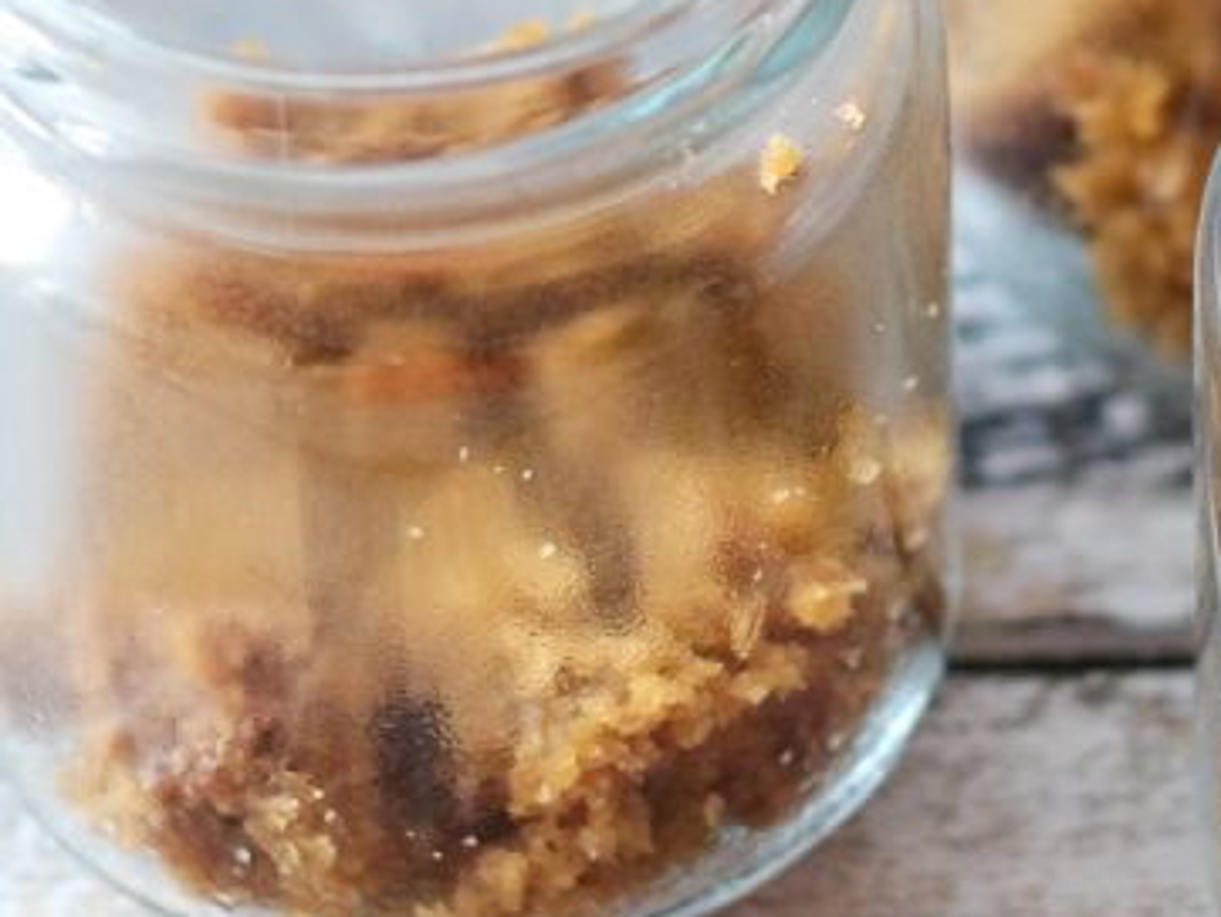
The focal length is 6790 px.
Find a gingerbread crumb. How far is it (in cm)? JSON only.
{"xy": [481, 546], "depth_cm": 40.5}
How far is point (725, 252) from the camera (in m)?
0.409
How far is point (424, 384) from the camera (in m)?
0.400
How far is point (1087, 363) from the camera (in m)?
0.474
